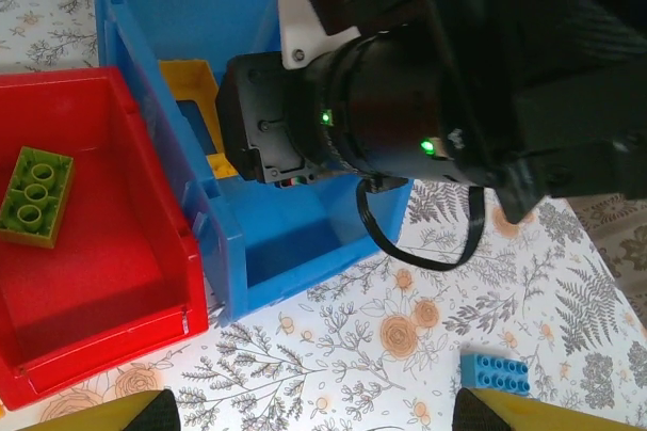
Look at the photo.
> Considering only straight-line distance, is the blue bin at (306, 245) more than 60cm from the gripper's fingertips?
no
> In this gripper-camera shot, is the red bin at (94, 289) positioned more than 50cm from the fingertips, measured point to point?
no
